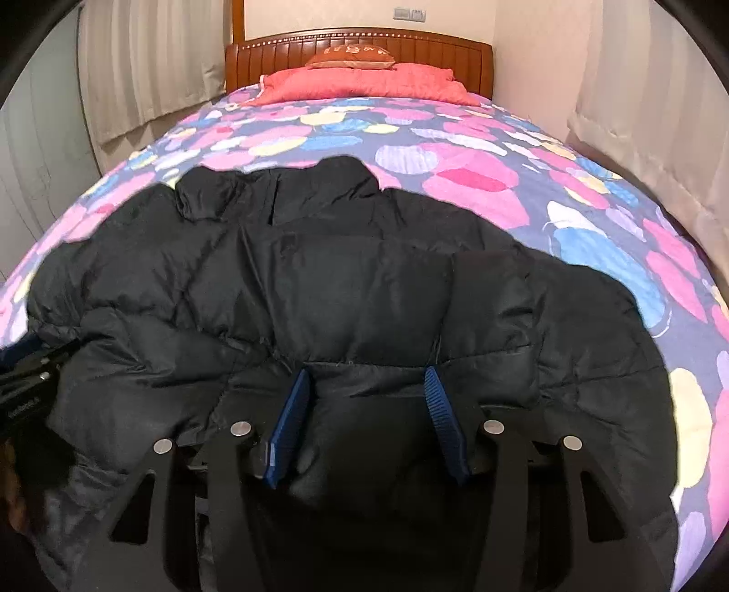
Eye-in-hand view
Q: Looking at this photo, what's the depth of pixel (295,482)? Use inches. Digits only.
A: 3.1
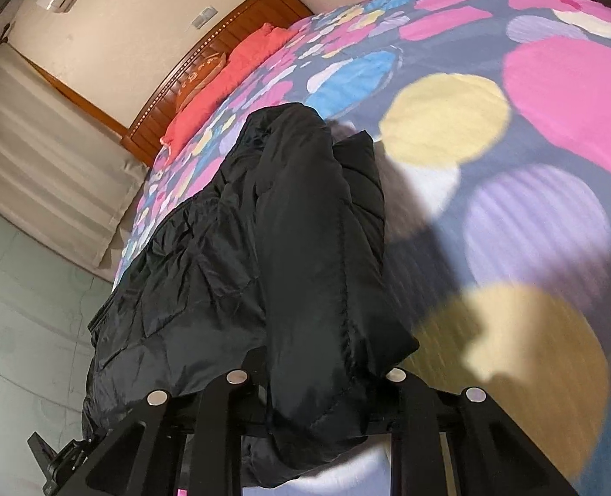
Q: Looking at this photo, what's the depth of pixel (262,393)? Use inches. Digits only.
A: 2.8
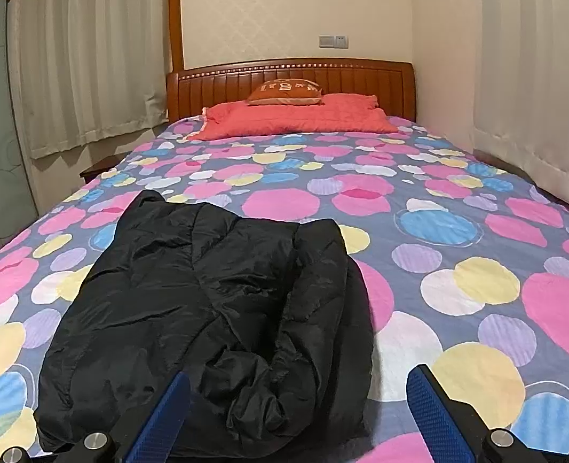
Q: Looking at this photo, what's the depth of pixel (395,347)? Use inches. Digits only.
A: 11.8
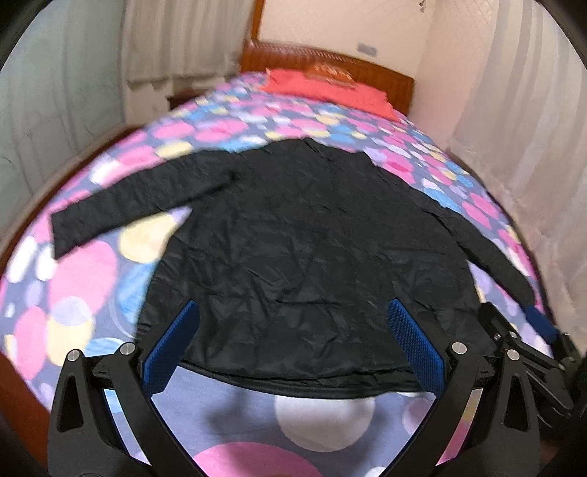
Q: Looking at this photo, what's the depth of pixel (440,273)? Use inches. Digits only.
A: 12.4
